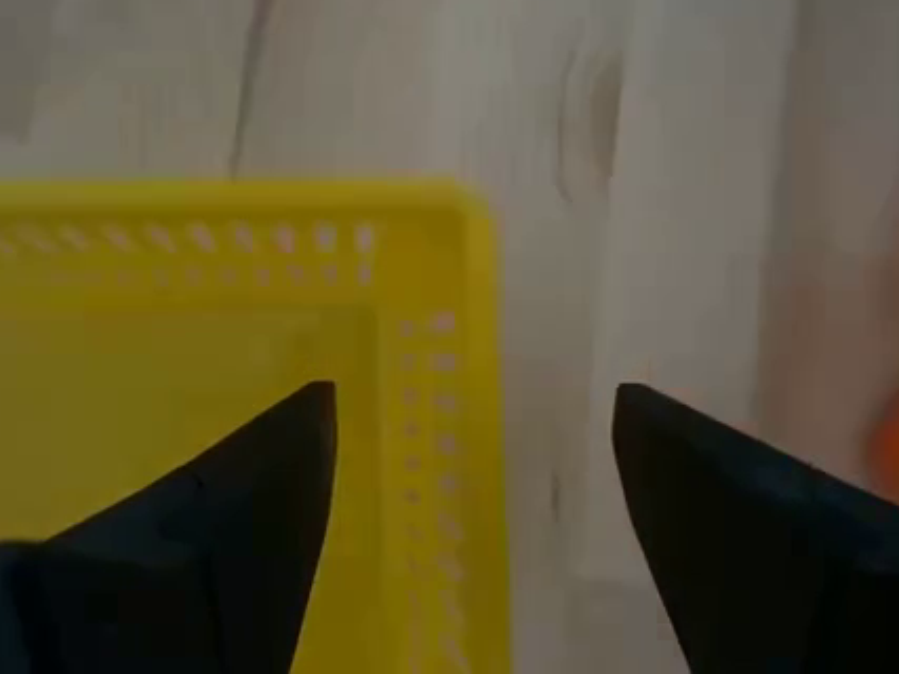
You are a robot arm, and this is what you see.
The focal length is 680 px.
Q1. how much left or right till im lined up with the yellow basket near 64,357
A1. left: 9.2cm

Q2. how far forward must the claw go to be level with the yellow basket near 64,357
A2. approx. 4.3cm

